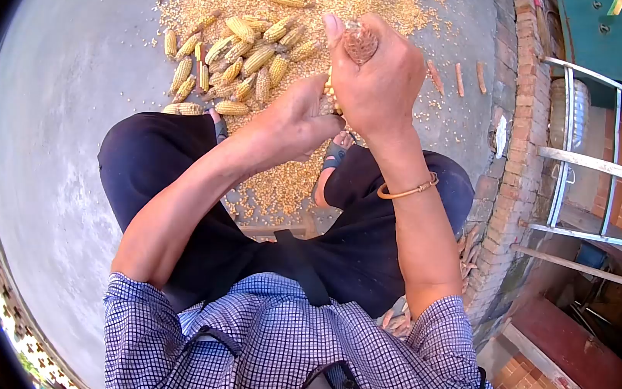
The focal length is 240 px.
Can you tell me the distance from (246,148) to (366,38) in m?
0.127

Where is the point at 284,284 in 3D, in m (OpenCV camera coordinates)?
(-0.041, 0.136, 0.339)

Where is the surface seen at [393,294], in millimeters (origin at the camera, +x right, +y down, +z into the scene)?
(137, 174, 364)

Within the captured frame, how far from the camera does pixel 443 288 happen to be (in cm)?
25.6

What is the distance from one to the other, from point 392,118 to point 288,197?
0.593 meters

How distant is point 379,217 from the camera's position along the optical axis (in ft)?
1.130

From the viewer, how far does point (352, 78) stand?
16.8 cm

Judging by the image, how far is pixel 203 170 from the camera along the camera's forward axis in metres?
0.196

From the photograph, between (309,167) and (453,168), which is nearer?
(453,168)

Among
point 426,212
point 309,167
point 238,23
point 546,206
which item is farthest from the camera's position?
point 546,206

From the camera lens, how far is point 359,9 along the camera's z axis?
54.0 cm

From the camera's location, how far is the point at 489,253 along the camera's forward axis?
0.904m

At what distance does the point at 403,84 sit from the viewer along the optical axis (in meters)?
0.167

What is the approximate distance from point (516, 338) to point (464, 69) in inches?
73.14

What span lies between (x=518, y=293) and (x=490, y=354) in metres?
0.525

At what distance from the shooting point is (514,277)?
97.2 cm

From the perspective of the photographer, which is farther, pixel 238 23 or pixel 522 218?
pixel 522 218

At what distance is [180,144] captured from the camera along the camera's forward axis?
10.94 inches

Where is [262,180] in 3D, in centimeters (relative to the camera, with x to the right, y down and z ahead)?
(-15.1, -4.2, 72.7)

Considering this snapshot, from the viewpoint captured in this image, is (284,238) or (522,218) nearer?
(284,238)

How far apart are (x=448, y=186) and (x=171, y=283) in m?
0.443

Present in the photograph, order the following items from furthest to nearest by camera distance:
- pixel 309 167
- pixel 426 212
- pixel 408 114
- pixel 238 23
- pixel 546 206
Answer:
pixel 546 206 → pixel 309 167 → pixel 238 23 → pixel 426 212 → pixel 408 114

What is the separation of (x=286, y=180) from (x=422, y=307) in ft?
1.813
